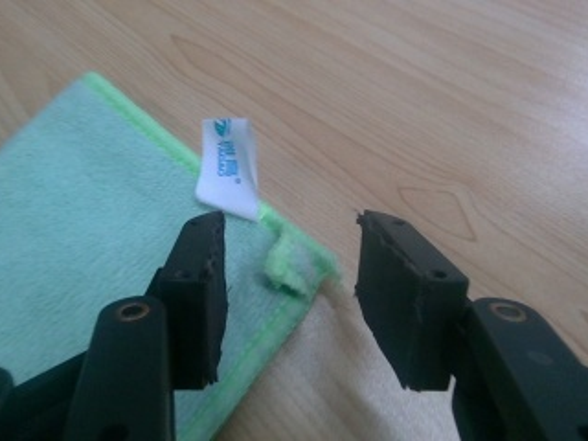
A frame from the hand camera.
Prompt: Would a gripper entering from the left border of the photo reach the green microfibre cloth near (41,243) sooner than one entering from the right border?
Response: Yes

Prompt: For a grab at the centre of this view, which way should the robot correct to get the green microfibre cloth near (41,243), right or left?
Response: Left

